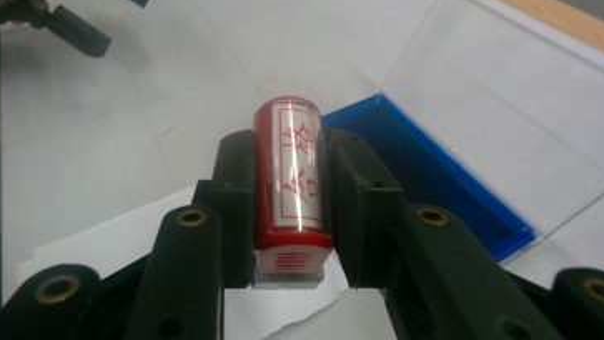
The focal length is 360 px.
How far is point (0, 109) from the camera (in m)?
0.296
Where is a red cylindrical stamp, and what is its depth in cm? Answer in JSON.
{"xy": [293, 242], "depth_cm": 8.1}
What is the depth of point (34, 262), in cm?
20.8
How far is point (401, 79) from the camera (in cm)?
29.3
